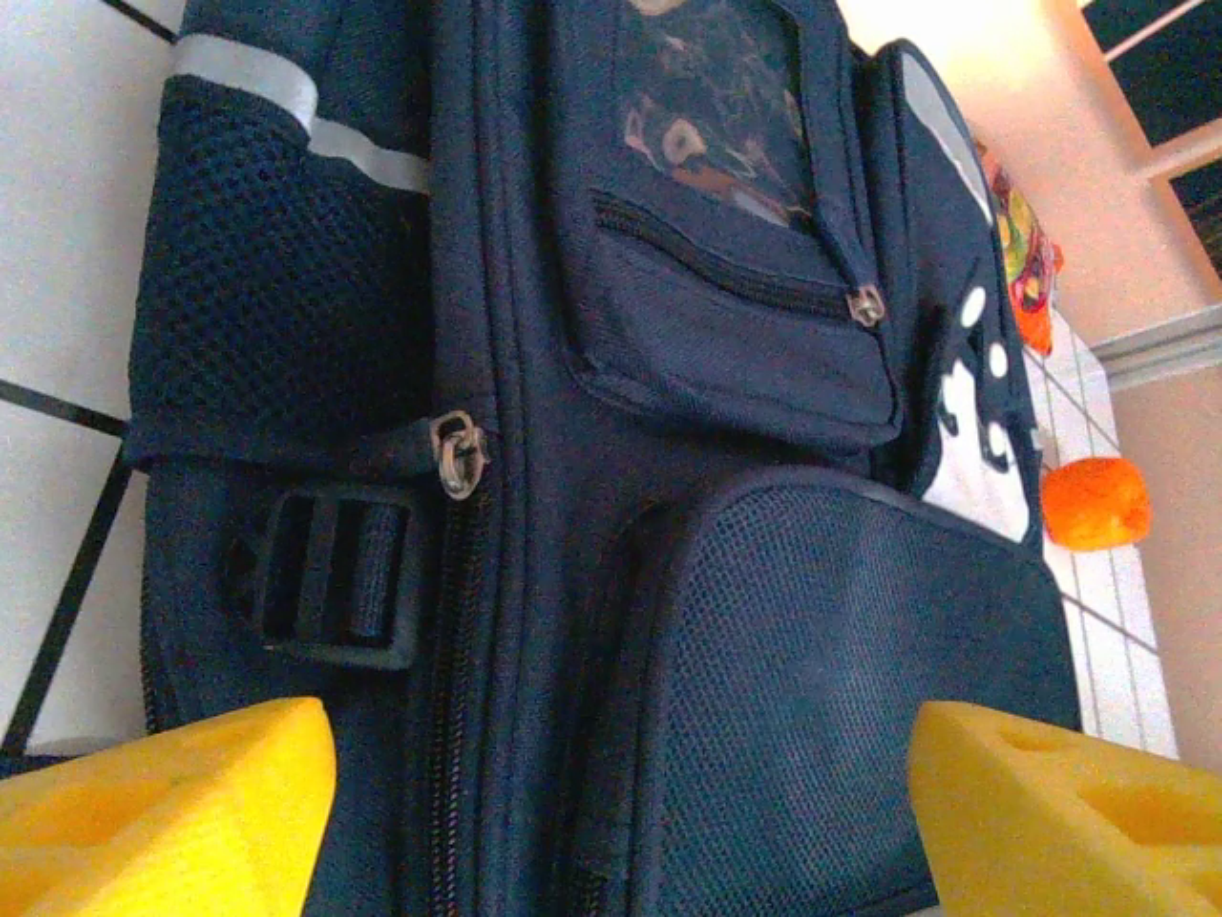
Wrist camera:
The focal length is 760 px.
Camera-to-bag seen at [613, 472] range? Round it.

Approximately 6 inches.

In this picture, how far from the camera is the metal zip slider seen at [461, 444]? Round it.

Approximately 5 inches.

